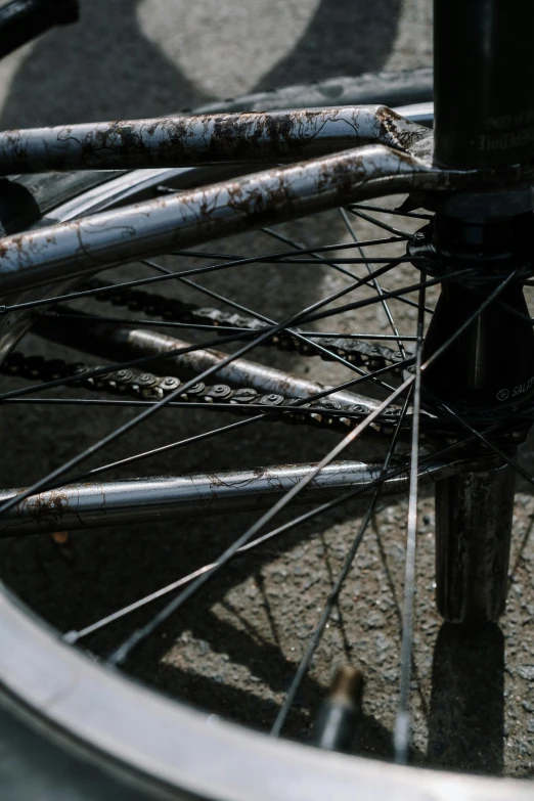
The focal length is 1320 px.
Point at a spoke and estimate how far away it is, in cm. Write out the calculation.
Pixel: (409, 564)
Edge pixels: (401, 760), (421, 290)
Size in the image = √((421 - 401)² + (760 - 290)²) = 470 px
True size ≈ 17.0 cm
Depth = focal length × true size / size in the image = 1320 × 17.0 / 470 = 47.7 cm
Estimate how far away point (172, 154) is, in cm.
64.1
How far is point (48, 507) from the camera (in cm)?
65.1
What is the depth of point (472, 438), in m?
0.649
